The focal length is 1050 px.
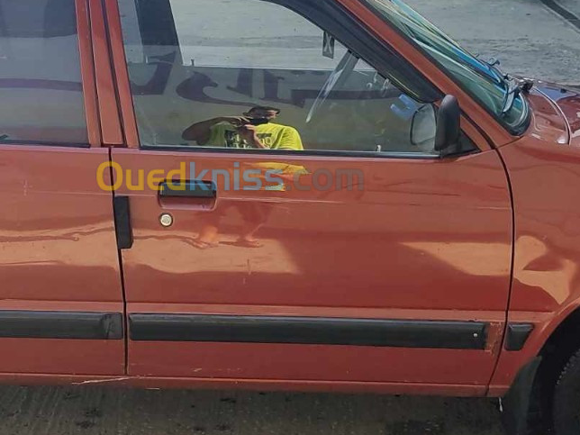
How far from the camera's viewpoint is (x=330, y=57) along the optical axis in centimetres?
336

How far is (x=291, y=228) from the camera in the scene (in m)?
3.09

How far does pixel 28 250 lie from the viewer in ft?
10.2

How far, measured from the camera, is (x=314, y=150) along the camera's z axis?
3.12m

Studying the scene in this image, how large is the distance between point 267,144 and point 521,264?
0.83m

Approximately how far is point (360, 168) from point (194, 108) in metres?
0.55

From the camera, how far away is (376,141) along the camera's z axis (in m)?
3.16

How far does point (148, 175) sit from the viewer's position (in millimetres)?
3055

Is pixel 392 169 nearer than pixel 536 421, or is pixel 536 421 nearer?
pixel 392 169

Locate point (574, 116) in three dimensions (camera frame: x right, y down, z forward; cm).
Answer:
(95, -34, 359)

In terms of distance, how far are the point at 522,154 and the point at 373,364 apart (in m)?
0.78

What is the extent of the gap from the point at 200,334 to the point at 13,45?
1036 millimetres

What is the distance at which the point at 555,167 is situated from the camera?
3102mm

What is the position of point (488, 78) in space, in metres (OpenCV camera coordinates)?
(0.67, -0.47, 3.59)

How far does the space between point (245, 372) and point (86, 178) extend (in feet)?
2.57

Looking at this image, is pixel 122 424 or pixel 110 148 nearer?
pixel 110 148

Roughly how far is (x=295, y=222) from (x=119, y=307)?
0.60m

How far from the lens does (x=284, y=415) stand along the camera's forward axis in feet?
12.6

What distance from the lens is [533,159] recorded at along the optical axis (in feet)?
10.2

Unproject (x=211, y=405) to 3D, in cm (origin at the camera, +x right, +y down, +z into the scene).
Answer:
(-29, 69, 387)
